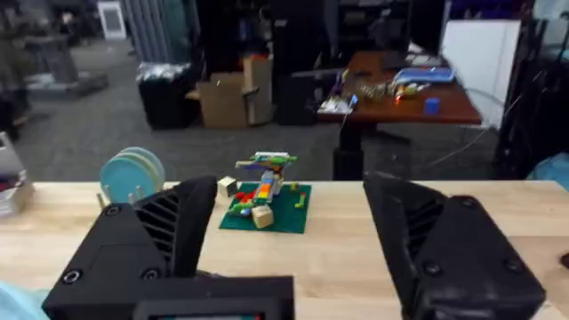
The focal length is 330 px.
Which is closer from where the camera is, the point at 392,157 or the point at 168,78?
the point at 392,157

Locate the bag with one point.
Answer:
(13,298)

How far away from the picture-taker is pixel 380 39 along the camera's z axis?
3.320 m

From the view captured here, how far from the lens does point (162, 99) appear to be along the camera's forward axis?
3333mm

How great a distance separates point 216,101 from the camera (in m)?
3.314

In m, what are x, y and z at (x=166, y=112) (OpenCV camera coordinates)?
(-1.274, -0.449, 3.402)

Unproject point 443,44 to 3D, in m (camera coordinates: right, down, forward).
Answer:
(1.292, -0.925, 2.718)

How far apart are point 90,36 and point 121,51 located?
0.473 meters

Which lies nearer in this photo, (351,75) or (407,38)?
(351,75)

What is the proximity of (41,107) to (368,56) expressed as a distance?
4.546 m

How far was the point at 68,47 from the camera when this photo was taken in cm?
473.8

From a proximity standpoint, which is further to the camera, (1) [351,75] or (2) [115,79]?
(2) [115,79]

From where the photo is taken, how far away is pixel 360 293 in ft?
1.520

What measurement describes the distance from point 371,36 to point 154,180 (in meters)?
3.182

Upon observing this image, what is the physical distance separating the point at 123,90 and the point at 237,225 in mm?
5299

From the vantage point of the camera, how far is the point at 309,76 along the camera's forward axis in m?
3.193

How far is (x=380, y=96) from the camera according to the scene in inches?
63.04

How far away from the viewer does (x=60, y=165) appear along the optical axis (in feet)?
9.461
